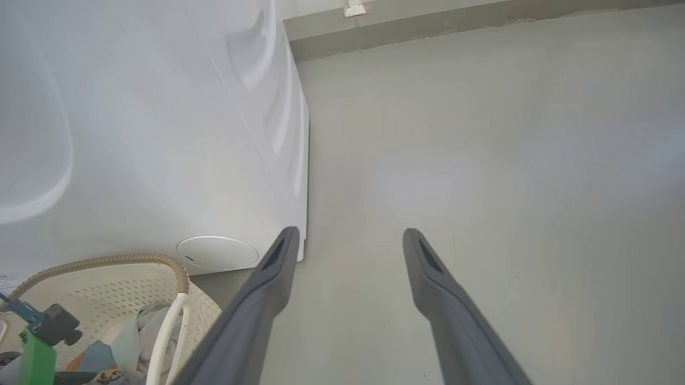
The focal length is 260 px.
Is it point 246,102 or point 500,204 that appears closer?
point 246,102

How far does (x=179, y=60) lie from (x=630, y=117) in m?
0.735

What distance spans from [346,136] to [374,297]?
358mm

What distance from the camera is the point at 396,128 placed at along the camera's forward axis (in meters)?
0.584

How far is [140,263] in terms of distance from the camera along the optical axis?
0.313 meters

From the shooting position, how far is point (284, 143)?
1.276ft

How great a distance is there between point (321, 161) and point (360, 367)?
0.371m

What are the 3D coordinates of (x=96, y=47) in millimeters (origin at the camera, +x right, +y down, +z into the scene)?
(-149, -87, 151)

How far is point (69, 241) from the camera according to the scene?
0.312 metres

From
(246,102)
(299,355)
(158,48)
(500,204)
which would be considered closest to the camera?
(158,48)

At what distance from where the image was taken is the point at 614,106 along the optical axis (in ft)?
1.657

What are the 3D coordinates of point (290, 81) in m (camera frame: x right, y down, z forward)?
(-0.097, -0.205, 0.489)

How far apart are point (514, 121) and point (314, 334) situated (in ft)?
1.794

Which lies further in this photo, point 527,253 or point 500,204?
point 500,204

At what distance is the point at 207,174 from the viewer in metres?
0.239

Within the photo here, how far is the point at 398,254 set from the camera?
1.278 ft

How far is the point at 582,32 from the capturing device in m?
0.696

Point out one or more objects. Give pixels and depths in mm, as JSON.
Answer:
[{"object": "washing machine", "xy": [161, 134], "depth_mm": 203}]
